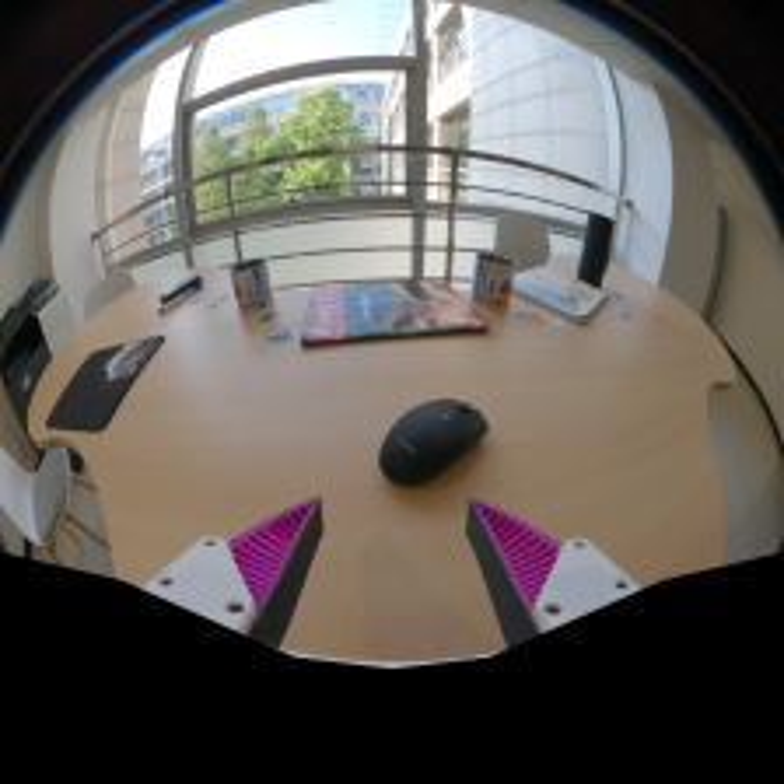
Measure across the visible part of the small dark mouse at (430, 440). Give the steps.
Actual size ≈ 5.7 cm
Edges: (406, 413), (450, 463)
Apparent size = √((450 - 406)² + (463 - 413)²) = 67 px
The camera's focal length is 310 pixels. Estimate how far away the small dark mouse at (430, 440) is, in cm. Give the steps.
Distance from the camera = focal length · actual size / apparent size = 310 · 5.7 / 67 = 26.4 cm
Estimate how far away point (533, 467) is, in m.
0.262
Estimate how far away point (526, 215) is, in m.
1.251
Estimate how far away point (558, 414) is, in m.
0.313
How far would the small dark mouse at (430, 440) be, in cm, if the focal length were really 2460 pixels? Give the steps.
Distance from the camera = focal length · actual size / apparent size = 2460 · 5.7 / 67 = 209.3 cm
